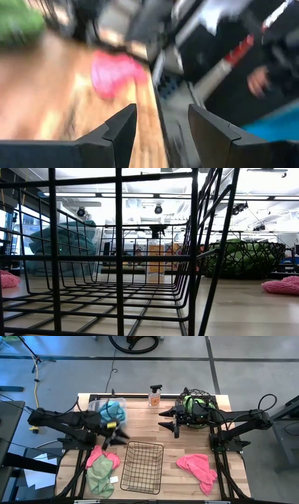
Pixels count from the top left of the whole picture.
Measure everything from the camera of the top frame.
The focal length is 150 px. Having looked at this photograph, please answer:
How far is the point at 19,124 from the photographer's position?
33.8cm

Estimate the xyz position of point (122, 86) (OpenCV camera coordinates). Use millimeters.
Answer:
(-111, 5, 605)

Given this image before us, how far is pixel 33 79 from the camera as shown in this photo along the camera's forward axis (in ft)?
1.40

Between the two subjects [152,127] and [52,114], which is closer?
[52,114]

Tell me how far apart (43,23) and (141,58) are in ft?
1.50

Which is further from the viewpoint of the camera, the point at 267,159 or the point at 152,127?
the point at 152,127

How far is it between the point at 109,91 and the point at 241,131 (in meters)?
0.51

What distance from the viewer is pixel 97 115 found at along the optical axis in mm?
460

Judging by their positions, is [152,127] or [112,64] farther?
[112,64]

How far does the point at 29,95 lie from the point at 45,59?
155 mm

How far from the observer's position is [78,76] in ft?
1.72

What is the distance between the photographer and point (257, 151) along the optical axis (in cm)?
4.8

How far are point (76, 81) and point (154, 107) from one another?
11.96 inches

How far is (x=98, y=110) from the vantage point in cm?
47.1

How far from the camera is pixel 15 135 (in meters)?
0.32

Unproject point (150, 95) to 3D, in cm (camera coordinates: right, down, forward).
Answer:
(-0.1, 4.4, 66.3)

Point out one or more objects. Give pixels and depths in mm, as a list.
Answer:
- pink towel (114, 74): 613 mm

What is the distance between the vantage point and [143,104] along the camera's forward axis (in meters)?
0.60
